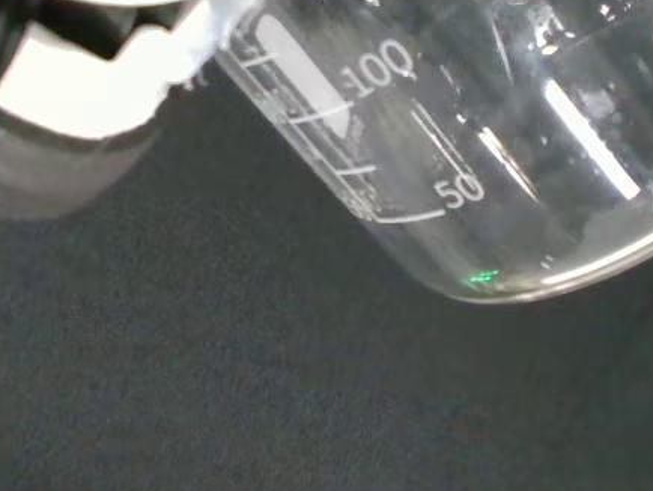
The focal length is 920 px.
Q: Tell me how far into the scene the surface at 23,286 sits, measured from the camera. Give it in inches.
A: 10.4
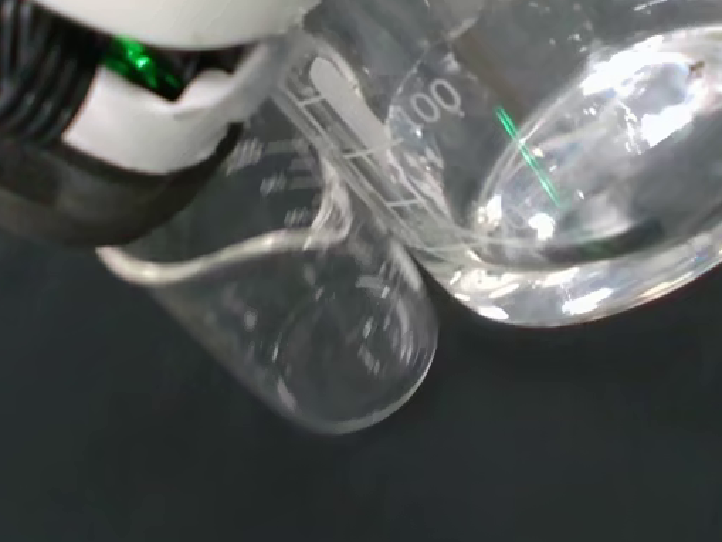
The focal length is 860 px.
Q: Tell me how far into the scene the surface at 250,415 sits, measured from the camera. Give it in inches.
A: 11.6
